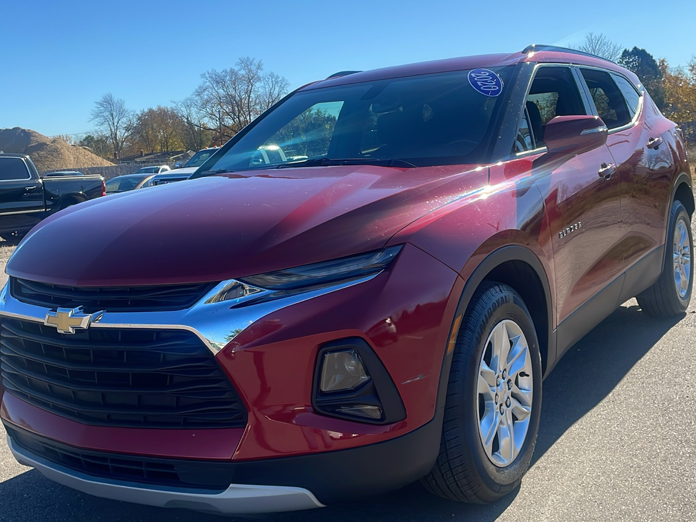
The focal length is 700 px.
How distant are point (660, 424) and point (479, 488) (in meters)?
1.35

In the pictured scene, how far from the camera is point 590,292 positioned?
3.63 metres

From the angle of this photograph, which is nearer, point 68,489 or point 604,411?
point 68,489

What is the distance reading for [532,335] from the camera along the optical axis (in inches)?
115

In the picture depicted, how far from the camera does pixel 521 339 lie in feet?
9.41

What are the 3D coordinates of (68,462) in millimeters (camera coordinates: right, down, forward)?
(-951, 686, 2419)

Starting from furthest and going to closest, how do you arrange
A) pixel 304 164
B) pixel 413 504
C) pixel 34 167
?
pixel 34 167 > pixel 304 164 > pixel 413 504

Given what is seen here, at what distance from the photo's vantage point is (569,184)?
3379 mm

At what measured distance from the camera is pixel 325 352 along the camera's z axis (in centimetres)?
212

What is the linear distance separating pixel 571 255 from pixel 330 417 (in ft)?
5.65

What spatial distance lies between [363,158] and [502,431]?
1.41 meters

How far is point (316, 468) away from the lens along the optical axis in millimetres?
2130

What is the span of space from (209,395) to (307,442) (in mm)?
328

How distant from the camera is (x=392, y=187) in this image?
8.73ft

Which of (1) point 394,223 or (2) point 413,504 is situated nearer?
(1) point 394,223

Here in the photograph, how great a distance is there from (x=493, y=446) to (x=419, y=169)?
1.18 metres

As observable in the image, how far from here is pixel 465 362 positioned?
7.93ft

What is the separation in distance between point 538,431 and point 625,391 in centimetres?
88

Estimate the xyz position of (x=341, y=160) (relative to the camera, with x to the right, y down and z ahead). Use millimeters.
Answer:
(-31, -481, 3365)

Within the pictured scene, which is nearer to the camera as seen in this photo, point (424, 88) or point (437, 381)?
point (437, 381)

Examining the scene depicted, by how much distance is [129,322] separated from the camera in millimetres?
2155

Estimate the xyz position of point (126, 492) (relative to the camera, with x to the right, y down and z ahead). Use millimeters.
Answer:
(-696, 728, 2234)

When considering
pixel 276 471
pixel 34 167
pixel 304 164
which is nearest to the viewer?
pixel 276 471
